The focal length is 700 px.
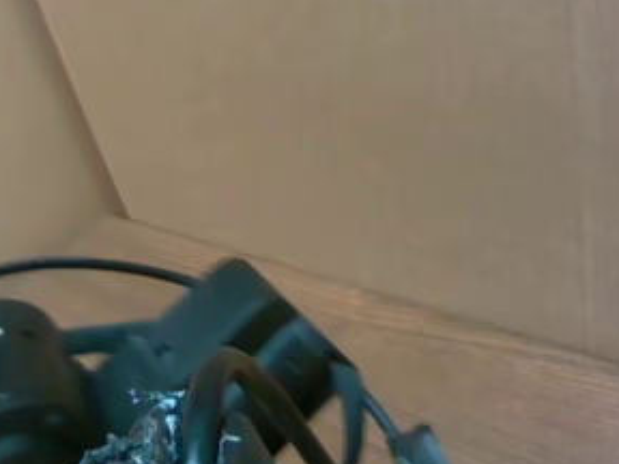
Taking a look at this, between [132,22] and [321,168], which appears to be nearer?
[321,168]

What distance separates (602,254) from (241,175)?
0.39 m

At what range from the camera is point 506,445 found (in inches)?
23.39

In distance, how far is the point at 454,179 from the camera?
0.62 metres

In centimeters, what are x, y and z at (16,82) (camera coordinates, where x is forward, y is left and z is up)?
(94.8, 42.2, 21.5)

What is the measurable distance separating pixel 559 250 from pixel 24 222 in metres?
0.75

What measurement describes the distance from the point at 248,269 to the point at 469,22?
32.7 centimetres

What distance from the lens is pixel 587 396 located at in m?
0.61

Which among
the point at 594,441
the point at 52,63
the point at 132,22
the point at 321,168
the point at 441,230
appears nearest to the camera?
the point at 594,441

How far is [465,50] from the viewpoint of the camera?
53.1 centimetres

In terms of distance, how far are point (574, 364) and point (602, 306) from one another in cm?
6.4

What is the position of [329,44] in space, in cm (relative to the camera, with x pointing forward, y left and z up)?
(60.7, -1.6, 16.4)

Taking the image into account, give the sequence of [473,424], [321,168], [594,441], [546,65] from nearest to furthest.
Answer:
1. [546,65]
2. [594,441]
3. [473,424]
4. [321,168]

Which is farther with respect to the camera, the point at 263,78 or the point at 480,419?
the point at 263,78

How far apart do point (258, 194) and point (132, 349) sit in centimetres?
54.3

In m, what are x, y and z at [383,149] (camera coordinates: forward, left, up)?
(0.645, -0.065, 0.076)

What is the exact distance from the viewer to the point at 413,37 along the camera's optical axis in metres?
0.55

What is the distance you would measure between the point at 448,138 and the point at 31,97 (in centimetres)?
65.3

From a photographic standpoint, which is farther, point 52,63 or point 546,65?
point 52,63

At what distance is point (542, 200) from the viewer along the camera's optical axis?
1.893 feet

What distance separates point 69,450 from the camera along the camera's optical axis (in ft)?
0.72

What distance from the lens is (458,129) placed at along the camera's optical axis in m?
0.58

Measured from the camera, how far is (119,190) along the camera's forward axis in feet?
3.38
